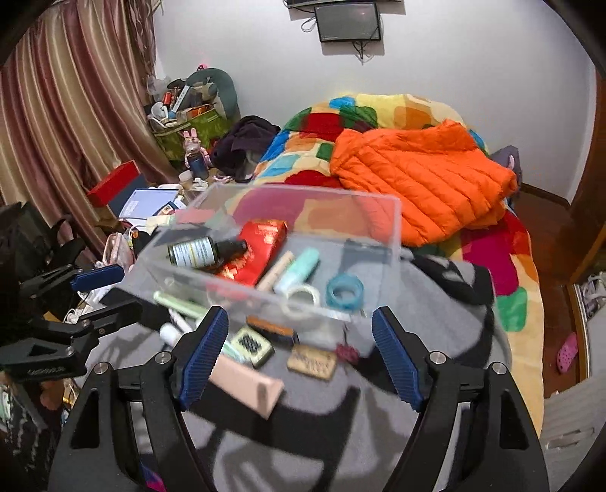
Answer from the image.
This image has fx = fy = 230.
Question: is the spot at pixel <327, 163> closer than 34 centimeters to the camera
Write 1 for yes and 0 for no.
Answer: 0

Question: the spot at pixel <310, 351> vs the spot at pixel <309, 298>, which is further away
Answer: spot at pixel <309, 298>

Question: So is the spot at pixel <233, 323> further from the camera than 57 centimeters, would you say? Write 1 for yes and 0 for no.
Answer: 0

